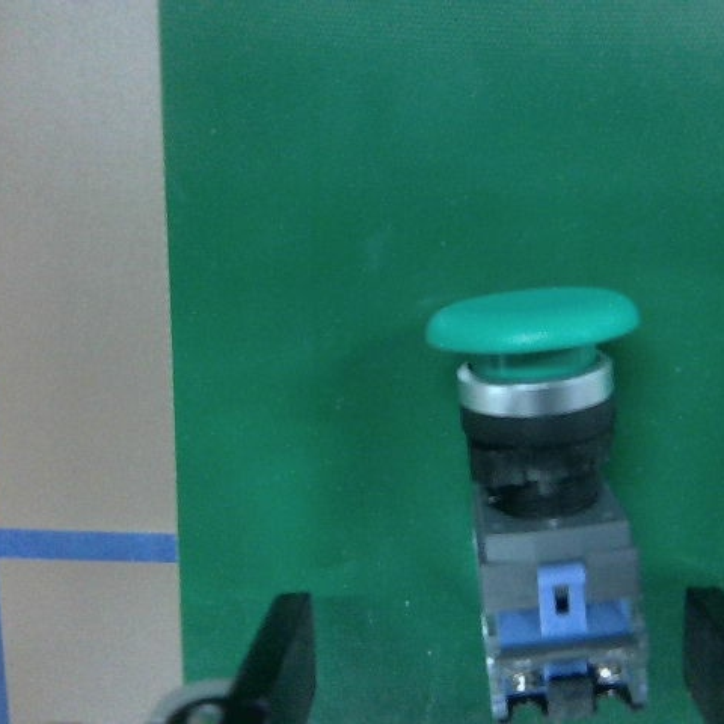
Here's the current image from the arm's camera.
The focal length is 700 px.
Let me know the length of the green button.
About 3.9 centimetres
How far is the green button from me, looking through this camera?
About 12.4 centimetres
